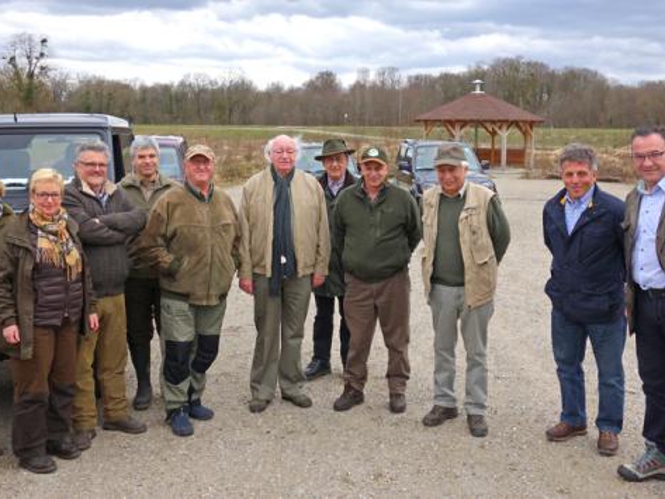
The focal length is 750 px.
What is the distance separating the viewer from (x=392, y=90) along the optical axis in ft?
263

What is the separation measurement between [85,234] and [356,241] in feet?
5.91

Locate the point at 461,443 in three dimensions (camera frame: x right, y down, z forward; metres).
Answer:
(0.81, 1.21, 4.69)

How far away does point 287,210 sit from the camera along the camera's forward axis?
507 centimetres

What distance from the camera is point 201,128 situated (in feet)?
218

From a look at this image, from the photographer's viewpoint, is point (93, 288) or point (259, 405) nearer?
point (93, 288)

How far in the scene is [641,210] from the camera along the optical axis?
4.00m

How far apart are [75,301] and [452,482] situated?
7.62 ft

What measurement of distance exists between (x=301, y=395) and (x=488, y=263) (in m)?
1.68

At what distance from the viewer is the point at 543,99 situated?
262 ft

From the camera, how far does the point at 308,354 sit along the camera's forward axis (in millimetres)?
6631

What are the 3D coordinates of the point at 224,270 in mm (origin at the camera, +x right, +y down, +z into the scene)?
(-697, 136, 4812)

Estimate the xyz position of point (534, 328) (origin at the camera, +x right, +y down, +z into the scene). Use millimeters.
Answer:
(2036, 792, 7561)

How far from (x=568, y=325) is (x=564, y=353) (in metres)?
0.19

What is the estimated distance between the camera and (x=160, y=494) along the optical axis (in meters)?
3.97

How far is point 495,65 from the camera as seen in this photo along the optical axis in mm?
71634

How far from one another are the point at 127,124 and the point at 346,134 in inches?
1856

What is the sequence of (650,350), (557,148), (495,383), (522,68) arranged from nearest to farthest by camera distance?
(650,350), (495,383), (557,148), (522,68)

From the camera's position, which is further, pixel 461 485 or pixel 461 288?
pixel 461 288

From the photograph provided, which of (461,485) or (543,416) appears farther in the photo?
(543,416)

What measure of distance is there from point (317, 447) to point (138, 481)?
1106mm

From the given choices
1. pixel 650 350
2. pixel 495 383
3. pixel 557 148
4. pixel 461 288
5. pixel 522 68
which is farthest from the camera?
pixel 522 68

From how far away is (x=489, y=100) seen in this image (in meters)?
34.3
